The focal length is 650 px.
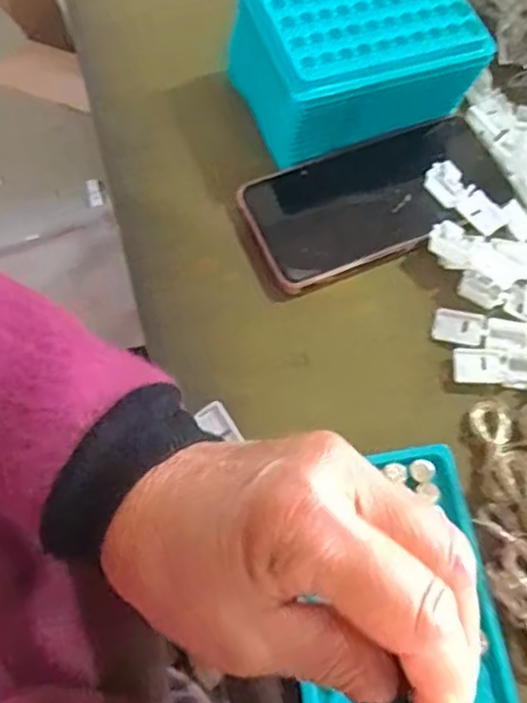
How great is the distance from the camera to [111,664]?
1.286 ft

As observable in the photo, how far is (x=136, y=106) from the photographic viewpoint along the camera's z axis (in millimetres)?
437

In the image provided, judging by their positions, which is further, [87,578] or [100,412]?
[87,578]

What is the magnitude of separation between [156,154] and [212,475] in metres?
0.28

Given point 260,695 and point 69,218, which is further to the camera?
point 69,218

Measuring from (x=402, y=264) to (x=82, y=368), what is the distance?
21.8 centimetres

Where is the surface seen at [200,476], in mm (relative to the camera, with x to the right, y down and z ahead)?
(-19, 38, 207)

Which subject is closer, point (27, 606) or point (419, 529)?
point (419, 529)

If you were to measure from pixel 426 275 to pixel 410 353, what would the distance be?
0.05 meters

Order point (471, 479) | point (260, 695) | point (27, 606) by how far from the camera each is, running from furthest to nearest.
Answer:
point (27, 606) > point (471, 479) > point (260, 695)

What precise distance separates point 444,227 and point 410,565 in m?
0.24

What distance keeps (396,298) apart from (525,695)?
0.21 metres

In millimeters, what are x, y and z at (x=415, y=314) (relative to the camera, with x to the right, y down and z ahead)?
(90, -22, 377)

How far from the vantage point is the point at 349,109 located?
367mm

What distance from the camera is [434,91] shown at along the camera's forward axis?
377mm

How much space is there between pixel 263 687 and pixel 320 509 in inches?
6.80

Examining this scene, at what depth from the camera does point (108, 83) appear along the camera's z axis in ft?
1.43

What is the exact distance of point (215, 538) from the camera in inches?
7.53

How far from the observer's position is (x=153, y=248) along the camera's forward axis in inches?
15.59

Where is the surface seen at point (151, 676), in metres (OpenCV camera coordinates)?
(-0.064, 0.189, 0.399)

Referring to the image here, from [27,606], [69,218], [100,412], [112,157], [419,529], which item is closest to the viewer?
[419,529]

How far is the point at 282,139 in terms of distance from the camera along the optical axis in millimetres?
372

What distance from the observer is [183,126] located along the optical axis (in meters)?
0.43
